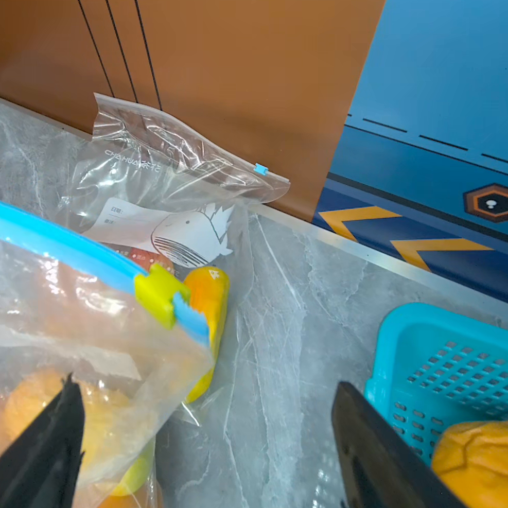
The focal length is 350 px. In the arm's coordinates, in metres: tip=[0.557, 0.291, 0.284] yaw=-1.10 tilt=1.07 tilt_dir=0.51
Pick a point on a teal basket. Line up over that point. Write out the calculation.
Teal basket: at (457, 370)
Going straight down, the gripper lands at: (231, 442)
Offset right in the picture ≈ 0.182 m
Offset up in the picture ≈ 0.042 m
Picture right, in the arm's axes = (cos(yaw), sin(yaw)) = (cos(-1.10), sin(-1.10)) = (0.454, -0.891)
Picture up, in the arm's axes = (-sin(yaw), cos(yaw)) = (0.891, 0.454)
Move = offset right × picture right + offset up × picture up = 0.182 × (0.454, -0.891) + 0.042 × (0.891, 0.454) = (0.120, -0.143) m
Target = tip + move = (0.557, 0.291) + (0.120, -0.143) = (0.677, 0.148) m
Distance to move = √(0.120² + (-0.143)²) = 0.187 m
Lined up before moving (within 0.02 m)? 0.187 ≥ 0.02, so no
